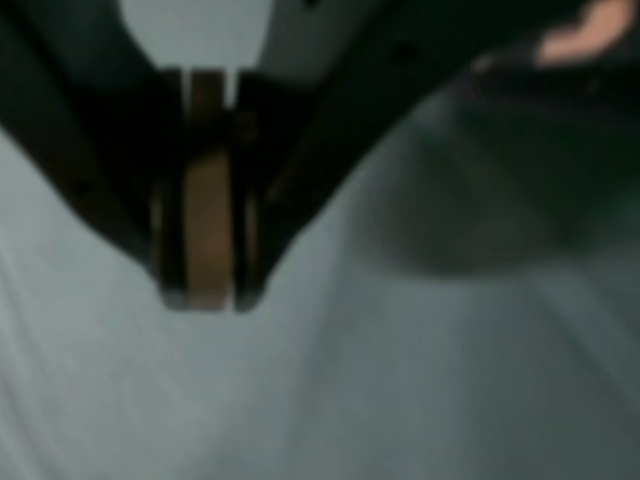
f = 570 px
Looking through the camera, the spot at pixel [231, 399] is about 17.6 cm away.
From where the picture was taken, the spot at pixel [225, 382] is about 17.5 cm away.
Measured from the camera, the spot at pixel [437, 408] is 18.0 cm away.
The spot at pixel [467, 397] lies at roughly 18.0 cm from the camera.
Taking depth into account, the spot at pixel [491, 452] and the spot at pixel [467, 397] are 1.7 cm apart.
